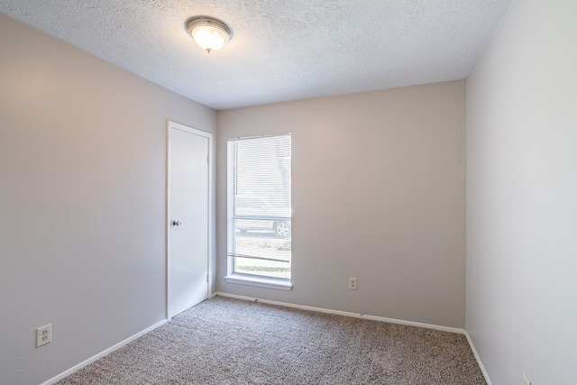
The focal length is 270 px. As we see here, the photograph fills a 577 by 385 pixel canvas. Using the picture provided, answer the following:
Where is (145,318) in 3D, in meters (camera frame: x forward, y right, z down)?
(2.66, -1.39, 1.22)

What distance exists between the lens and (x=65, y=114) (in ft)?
6.63

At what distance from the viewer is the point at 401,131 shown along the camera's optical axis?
2838 mm

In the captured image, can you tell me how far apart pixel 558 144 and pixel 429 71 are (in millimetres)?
1627

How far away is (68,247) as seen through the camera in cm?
203

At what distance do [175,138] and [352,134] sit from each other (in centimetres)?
195

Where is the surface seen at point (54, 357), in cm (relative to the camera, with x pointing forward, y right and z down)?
(194, -166, 117)

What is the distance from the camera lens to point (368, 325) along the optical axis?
2.82 m

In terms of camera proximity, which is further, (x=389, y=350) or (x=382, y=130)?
(x=382, y=130)

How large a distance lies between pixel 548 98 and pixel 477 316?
1800 millimetres

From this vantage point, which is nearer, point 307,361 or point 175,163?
point 307,361

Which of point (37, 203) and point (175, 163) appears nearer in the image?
point (37, 203)

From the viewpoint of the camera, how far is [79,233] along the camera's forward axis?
2.11m

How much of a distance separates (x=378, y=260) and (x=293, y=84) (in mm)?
2039

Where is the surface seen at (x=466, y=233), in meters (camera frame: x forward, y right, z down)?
(2.60, 1.69, 0.39)

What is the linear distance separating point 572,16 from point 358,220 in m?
2.21

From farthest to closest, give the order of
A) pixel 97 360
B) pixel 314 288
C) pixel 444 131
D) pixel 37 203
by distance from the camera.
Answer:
pixel 314 288
pixel 444 131
pixel 97 360
pixel 37 203

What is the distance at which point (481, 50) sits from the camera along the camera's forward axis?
2.10 meters

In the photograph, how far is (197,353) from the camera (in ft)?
7.63

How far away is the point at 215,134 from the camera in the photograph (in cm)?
368

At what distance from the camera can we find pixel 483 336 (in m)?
2.06

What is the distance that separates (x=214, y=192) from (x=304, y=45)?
2220mm

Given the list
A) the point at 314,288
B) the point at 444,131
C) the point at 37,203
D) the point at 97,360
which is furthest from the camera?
the point at 314,288
